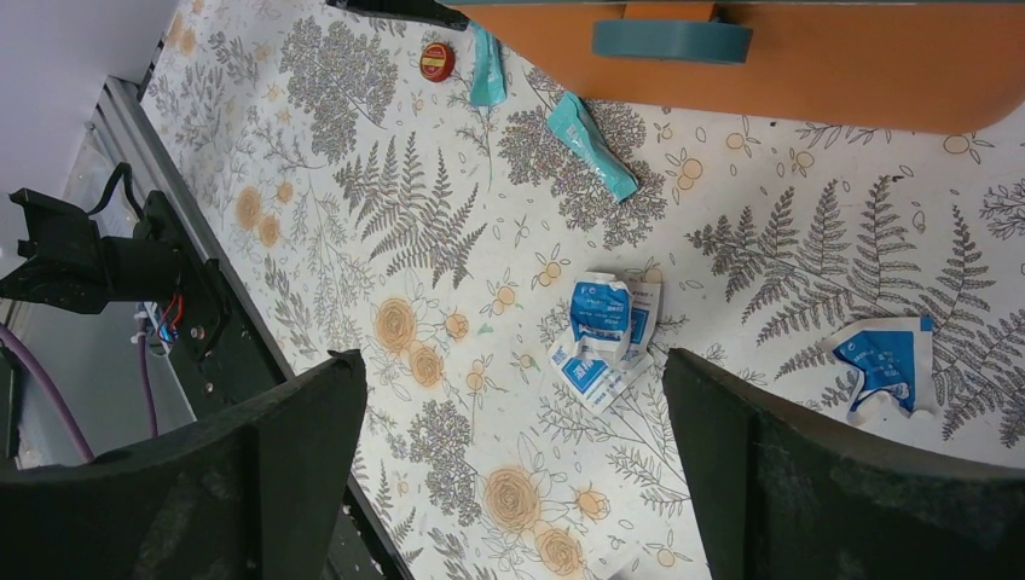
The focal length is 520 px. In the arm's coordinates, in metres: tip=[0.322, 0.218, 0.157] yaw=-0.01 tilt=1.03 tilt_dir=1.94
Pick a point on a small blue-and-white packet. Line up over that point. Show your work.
Small blue-and-white packet: at (884, 344)
Where the gripper would land: (667, 342)
Gap right in the image ~ 0.096 m
Gap up in the image ~ 0.000 m
Image right, in the arm's axes = (cos(yaw), sin(yaw)) = (cos(-0.01), sin(-0.01)) = (1.000, -0.010)
Image up, in the arm's axes = (-sin(yaw), cos(yaw)) = (0.010, 1.000)
Move = gap right * image right + gap up * image up = 0.096 * (1.000, -0.010) + 0.000 * (0.010, 1.000) = (0.096, -0.001) m
Target = tip + move = (0.322, 0.218) + (0.096, -0.001) = (0.418, 0.217) m
Distance to move = sqrt(0.096**2 + (-0.001)**2) = 0.096 m
Lined up before moving (within 0.02 m)? 0.096 >= 0.02, so no
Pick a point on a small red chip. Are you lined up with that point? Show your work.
Small red chip: at (439, 57)
Where the gripper would land: (667, 342)
Gap right in the image ~ -0.150 m
Gap up in the image ~ 0.194 m
Image right, in the arm's axes = (cos(yaw), sin(yaw)) = (cos(-0.01), sin(-0.01)) = (1.000, -0.010)
Image up, in the arm's axes = (-sin(yaw), cos(yaw)) = (0.010, 1.000)
Move = gap right * image right + gap up * image up = -0.150 * (1.000, -0.010) + 0.194 * (0.010, 1.000) = (-0.148, 0.196) m
Target = tip + move = (0.322, 0.218) + (-0.148, 0.196) = (0.174, 0.414) m
Distance to move = sqrt((-0.148)**2 + 0.196**2) = 0.246 m
Lined up (within 0.02 m)? 0.246 >= 0.02, so no
